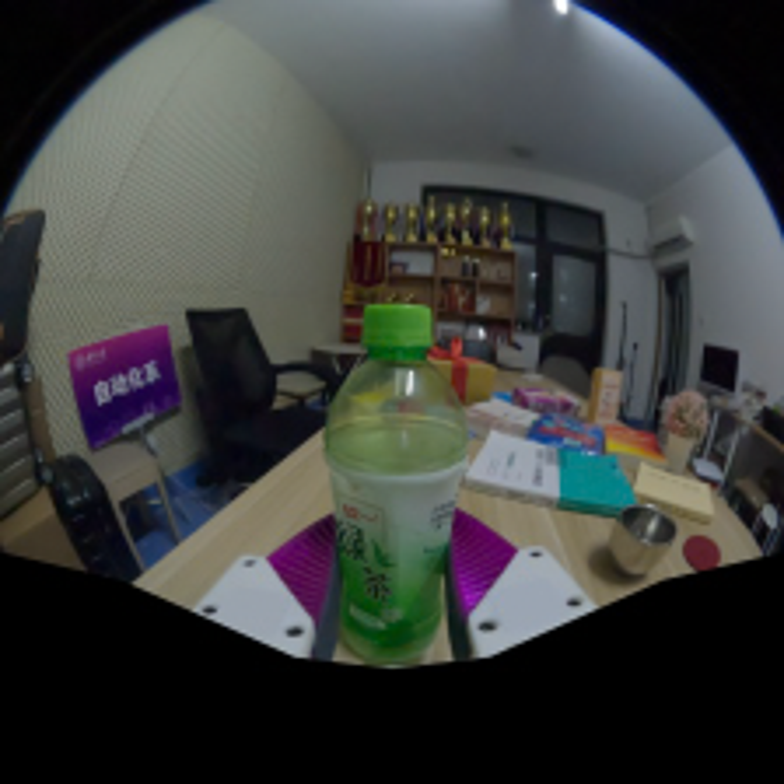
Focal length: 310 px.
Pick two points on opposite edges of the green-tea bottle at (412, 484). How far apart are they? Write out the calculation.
Real size ~ 4.3 cm
Opposite edges: (334, 484), (460, 484)
Size in pixels = 460 - 334 = 126 px
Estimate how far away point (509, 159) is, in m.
2.57
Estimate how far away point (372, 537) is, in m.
0.10
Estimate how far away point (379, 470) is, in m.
0.09
